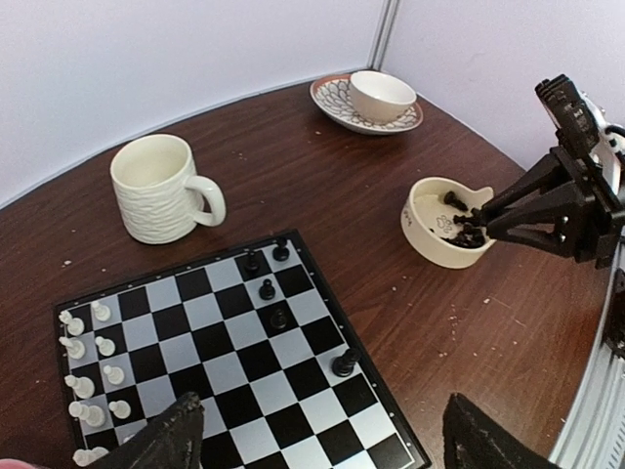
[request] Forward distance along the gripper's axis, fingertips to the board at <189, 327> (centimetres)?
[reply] It's 15.8 centimetres.
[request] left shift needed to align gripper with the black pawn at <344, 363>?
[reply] no
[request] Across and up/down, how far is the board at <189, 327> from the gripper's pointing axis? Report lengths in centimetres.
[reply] In the tool frame, pointing the fingers straight at the board at <189, 327> calls for a shift of 12.3 centimetres to the left and 9.7 centimetres down.
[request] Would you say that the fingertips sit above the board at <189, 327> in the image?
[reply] No.
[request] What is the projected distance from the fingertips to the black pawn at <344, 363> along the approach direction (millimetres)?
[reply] That'd be 137 millimetres.
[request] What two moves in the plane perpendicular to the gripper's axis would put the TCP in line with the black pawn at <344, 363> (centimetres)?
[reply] It's 1.7 centimetres to the right and 11.4 centimetres down.
